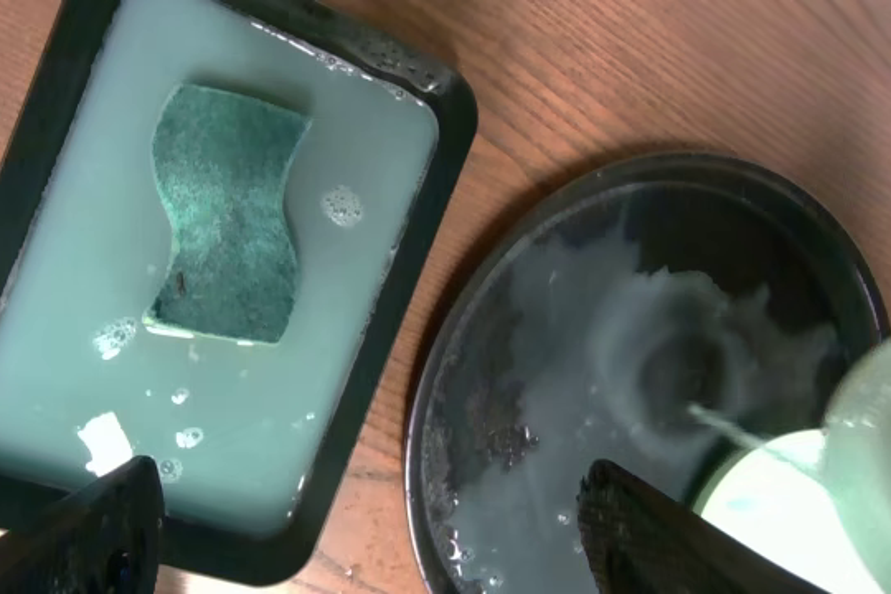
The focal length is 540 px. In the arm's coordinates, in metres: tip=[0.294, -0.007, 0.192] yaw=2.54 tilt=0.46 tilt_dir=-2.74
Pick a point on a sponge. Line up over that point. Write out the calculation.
Sponge: pixel (228, 215)
Spot straight below the gripper: (278, 341)
Offset right in the image ≈ -0.023 m
Offset up in the image ≈ 0.060 m
Image right, in the arm's axes = (cos(yaw), sin(yaw)) = (cos(2.54), sin(2.54)) = (-0.824, 0.566)
Image up, in the arm's axes = (-sin(yaw), cos(yaw)) = (-0.566, -0.824)
Move = offset right * image right + offset up * image up = -0.023 * (-0.824, 0.566) + 0.060 * (-0.566, -0.824) = (-0.015, -0.062) m
Goal = tip + move = (0.294, -0.007) + (-0.015, -0.062) = (0.279, -0.069) m
Length of the move = sqrt((-0.015)^2 + (-0.062)^2) = 0.064 m
Already lined up (within 0.02 m)? 0.064 >= 0.02, so no
